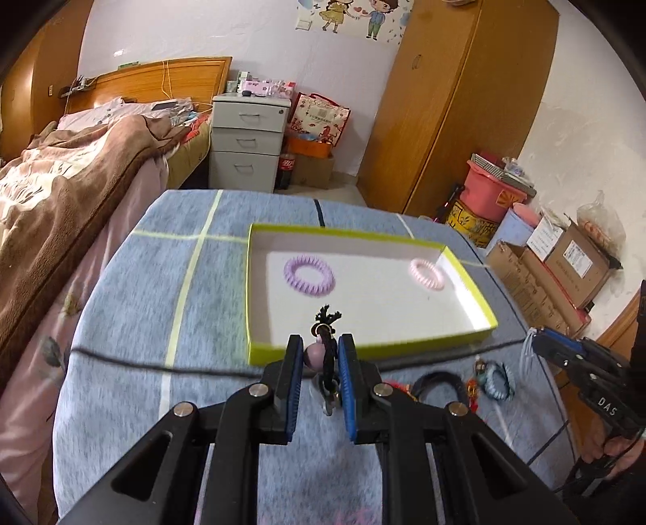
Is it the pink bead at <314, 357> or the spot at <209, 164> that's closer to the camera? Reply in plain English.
Comparing the pink bead at <314, 357> with the spot at <209, 164>, the nearer to the camera is the pink bead at <314, 357>.
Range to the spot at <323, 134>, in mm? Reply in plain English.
From the lens, the spot at <323, 134> is about 1400 mm away.
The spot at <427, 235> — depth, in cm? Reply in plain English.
The spot at <427, 235> is at a depth of 40.9 cm.
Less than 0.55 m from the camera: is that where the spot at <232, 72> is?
no
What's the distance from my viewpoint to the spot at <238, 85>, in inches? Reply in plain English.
From where the picture was taken, the spot at <238, 85> is about 45.3 in away.
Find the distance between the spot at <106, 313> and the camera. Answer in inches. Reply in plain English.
The spot at <106, 313> is at a depth of 6.4 in.
